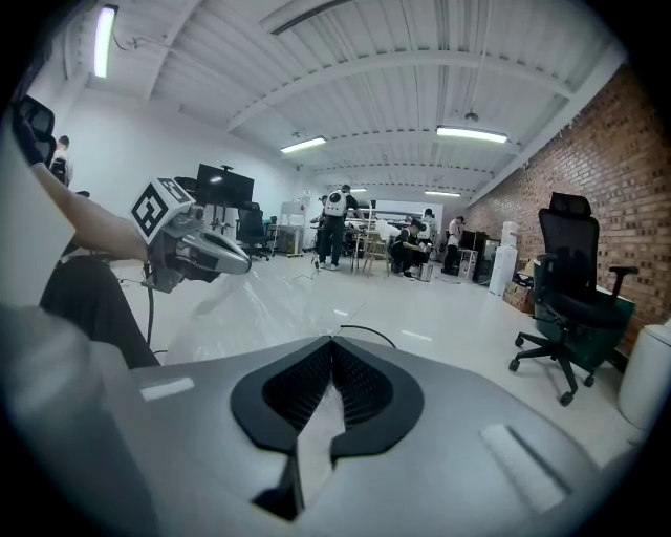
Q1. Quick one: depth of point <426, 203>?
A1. 4.95 metres

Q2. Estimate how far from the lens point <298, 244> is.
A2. 4.10 metres

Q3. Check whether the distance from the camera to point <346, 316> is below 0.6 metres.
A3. No

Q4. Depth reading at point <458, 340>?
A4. 0.82 metres

